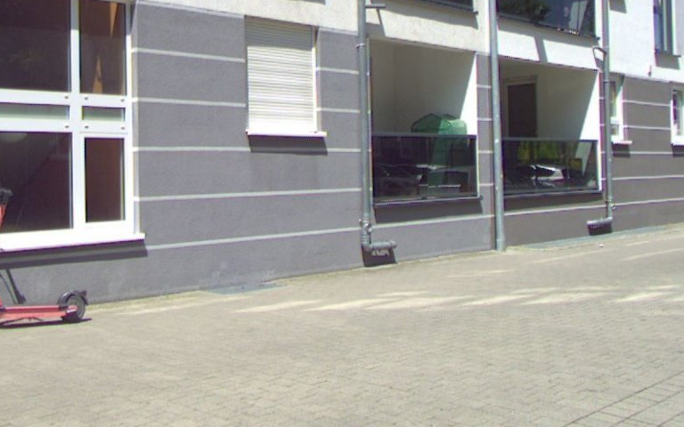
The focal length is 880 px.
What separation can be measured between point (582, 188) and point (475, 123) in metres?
3.95

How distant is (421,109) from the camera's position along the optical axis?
1520 cm

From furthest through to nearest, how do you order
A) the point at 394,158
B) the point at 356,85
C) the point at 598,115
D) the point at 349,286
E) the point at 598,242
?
the point at 598,115 > the point at 598,242 > the point at 394,158 > the point at 356,85 > the point at 349,286

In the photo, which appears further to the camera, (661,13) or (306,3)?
(661,13)

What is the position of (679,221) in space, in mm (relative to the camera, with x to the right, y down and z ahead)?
(7026, 97, 21248)

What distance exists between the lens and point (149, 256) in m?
9.02

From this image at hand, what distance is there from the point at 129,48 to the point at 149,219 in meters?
1.73

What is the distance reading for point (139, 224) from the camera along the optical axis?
898 centimetres

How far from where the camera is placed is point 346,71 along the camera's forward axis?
11749 mm

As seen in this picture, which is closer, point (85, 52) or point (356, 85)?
point (85, 52)

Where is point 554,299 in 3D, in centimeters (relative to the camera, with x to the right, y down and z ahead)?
(204, 81, 966)

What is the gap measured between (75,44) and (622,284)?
6.66 m

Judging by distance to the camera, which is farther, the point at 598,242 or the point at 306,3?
the point at 598,242

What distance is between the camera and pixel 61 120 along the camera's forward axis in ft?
27.0

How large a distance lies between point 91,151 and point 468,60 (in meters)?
7.13

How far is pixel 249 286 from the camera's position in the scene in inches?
393

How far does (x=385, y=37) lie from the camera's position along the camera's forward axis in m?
12.9

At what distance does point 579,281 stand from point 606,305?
1752mm

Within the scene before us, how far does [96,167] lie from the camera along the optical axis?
9.59 meters

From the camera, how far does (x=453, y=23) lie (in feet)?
45.6

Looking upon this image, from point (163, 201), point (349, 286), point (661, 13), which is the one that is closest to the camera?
point (163, 201)

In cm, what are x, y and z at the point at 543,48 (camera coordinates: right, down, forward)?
(335, -276, 1621)

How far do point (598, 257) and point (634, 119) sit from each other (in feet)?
21.4
